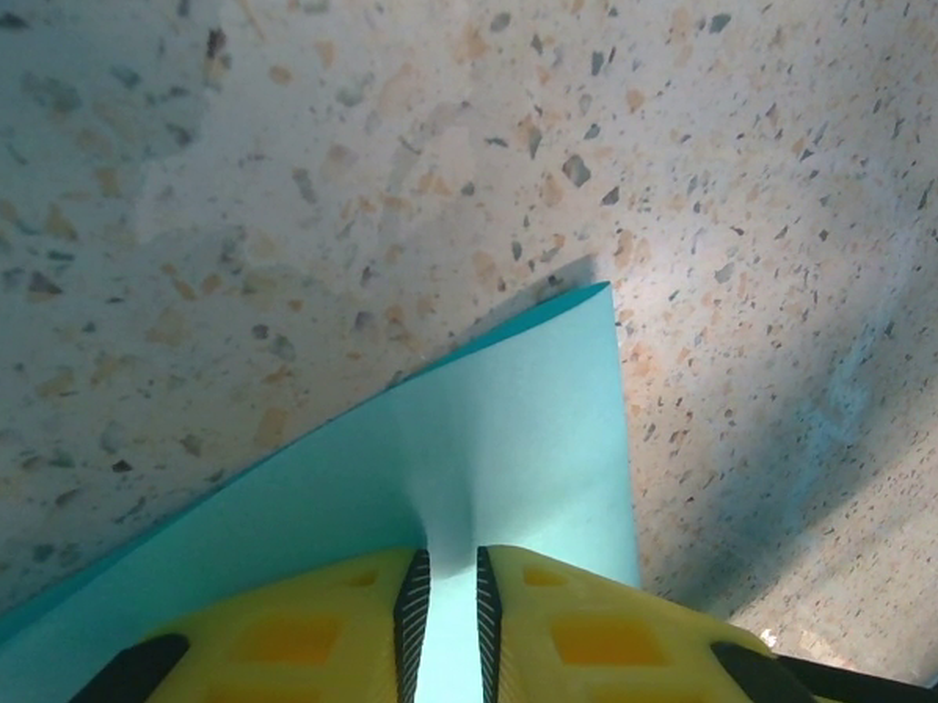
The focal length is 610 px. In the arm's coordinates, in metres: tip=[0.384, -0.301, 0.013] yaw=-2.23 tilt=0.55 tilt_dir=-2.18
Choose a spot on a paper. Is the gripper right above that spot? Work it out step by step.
Paper: at (518, 444)
Going straight down, the gripper lands at: (441, 564)
Gap right in the image ≈ 0.014 m
Gap up in the image ≈ 0.018 m
Image right, in the arm's axes = (cos(yaw), sin(yaw)) = (cos(-2.23), sin(-2.23)) = (-0.612, -0.790)
Image up, in the arm's axes = (-sin(yaw), cos(yaw)) = (0.790, -0.612)
Move = gap right × image right + gap up × image up = 0.014 × (-0.612, -0.790) + 0.018 × (0.790, -0.612) = (0.006, -0.022) m
New position = tip + move = (0.384, -0.301) + (0.006, -0.022) = (0.390, -0.323) m
Length of the move = √(0.006² + (-0.022)²) = 0.023 m
Lined up (within 0.02 m)? 0.023 ≥ 0.02, so no
